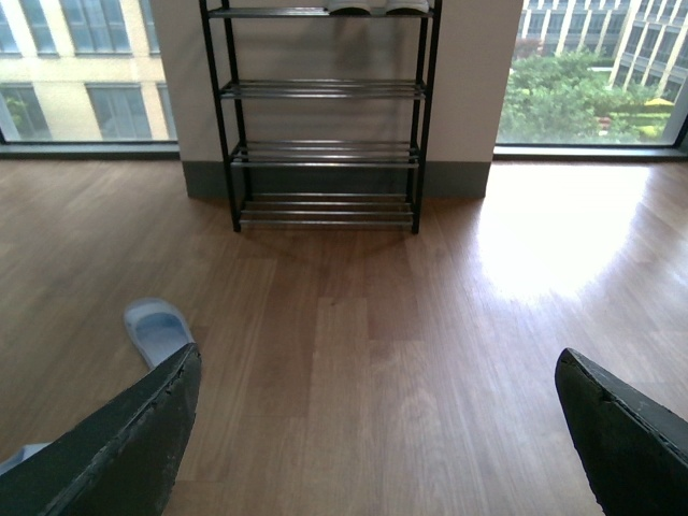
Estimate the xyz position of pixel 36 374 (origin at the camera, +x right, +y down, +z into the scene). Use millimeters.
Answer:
(-532, 193, 732)

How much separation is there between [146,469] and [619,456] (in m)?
0.087

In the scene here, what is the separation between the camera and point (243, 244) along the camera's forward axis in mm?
1102

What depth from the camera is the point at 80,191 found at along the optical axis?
53.70 inches

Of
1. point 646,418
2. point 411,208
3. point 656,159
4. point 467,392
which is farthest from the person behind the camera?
point 656,159

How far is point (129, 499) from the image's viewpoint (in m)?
0.072

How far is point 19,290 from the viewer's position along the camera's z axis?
3.032 ft

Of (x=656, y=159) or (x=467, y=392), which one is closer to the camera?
(x=467, y=392)

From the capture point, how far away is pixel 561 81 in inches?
61.79

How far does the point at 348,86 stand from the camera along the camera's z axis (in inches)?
45.21

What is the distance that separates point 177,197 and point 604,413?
140.7 centimetres

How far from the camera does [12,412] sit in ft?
2.187

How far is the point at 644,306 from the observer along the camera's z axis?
905 millimetres

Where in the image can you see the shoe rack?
(321, 89)

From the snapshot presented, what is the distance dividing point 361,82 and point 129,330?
83.9cm

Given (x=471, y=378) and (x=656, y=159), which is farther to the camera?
(x=656, y=159)

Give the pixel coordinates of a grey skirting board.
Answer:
[462, 177]

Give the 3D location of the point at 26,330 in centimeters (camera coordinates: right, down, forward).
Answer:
(-61.7, 13.1, 82.2)

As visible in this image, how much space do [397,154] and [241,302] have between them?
0.672 m
